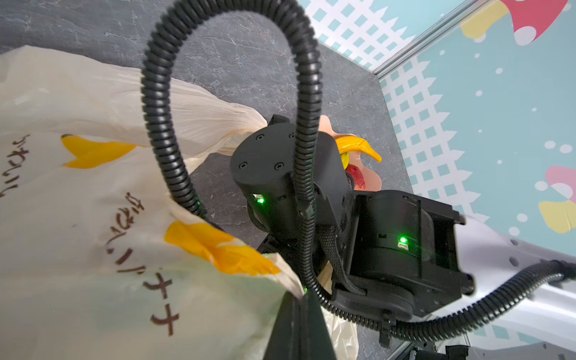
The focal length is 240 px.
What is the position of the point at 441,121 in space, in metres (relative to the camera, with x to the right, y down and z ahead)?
(0.481, -0.172, 0.712)

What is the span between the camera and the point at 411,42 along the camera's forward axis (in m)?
0.757

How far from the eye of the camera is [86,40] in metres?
0.289

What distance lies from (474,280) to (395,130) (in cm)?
78.2

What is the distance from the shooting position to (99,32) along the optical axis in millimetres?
300

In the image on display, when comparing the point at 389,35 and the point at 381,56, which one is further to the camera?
the point at 381,56

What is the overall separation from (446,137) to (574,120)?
257mm

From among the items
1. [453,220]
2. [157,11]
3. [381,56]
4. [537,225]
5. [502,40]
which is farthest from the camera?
[381,56]

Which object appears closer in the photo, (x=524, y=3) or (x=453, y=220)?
(x=453, y=220)

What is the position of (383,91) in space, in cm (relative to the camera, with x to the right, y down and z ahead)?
(36.4, -31.7, 86.8)

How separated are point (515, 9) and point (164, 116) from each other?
90.2 centimetres

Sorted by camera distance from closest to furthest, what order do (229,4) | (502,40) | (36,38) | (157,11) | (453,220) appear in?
1. (229,4)
2. (453,220)
3. (36,38)
4. (157,11)
5. (502,40)

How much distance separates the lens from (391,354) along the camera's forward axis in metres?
0.457

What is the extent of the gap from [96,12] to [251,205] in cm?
34.9

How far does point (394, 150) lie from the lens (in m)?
0.738

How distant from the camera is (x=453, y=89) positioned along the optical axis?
0.686 m

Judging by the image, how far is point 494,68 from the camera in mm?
609

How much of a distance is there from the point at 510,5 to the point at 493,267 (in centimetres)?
80.5

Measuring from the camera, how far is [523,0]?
0.561m

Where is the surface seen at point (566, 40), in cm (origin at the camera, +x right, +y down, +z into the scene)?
(64.9, -30.3, 50.6)

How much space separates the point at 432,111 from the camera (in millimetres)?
732

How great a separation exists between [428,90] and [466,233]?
752 mm

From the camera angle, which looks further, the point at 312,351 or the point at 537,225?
the point at 537,225
